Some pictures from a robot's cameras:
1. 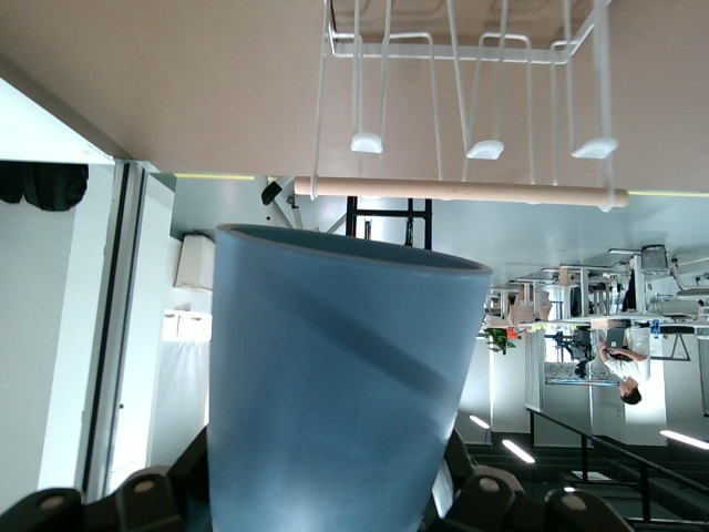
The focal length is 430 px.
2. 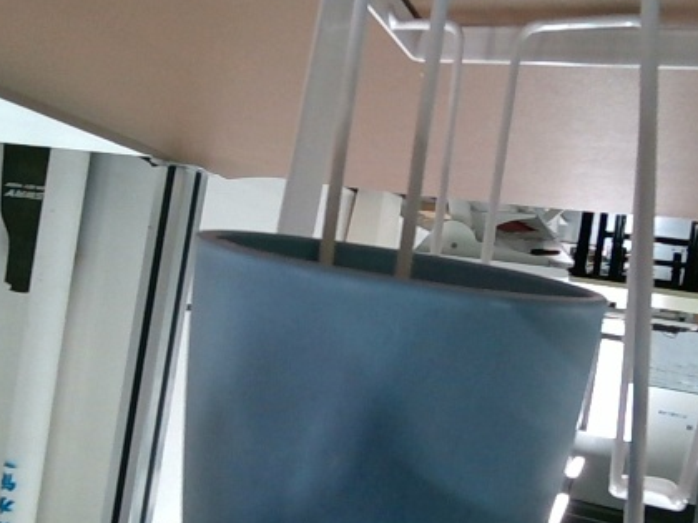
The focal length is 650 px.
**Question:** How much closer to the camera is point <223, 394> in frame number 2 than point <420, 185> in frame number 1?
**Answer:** 22.0 centimeters

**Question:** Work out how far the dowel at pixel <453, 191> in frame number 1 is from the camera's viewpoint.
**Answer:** 31.9 centimeters

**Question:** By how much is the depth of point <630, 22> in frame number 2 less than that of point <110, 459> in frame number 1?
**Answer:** 50.1 centimeters

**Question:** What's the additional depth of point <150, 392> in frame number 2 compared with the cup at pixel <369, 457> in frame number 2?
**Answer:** 62.5 centimeters

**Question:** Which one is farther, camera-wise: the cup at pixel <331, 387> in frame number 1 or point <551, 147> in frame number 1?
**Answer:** point <551, 147> in frame number 1

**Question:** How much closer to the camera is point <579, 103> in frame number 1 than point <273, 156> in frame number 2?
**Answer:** 9.4 centimeters

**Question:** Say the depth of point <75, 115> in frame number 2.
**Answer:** 55.2 centimeters

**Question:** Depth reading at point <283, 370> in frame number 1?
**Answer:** 9.3 centimeters

